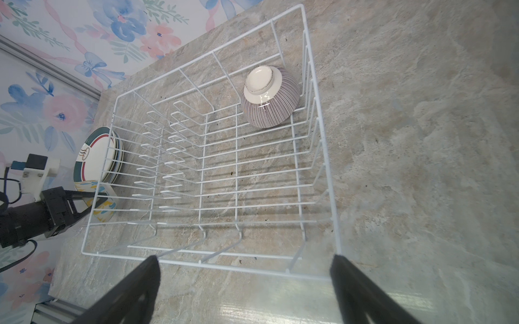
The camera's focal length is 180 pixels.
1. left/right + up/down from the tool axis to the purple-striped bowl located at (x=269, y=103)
right 4.4 cm; up 3.4 cm
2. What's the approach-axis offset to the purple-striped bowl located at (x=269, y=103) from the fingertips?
24.5 cm
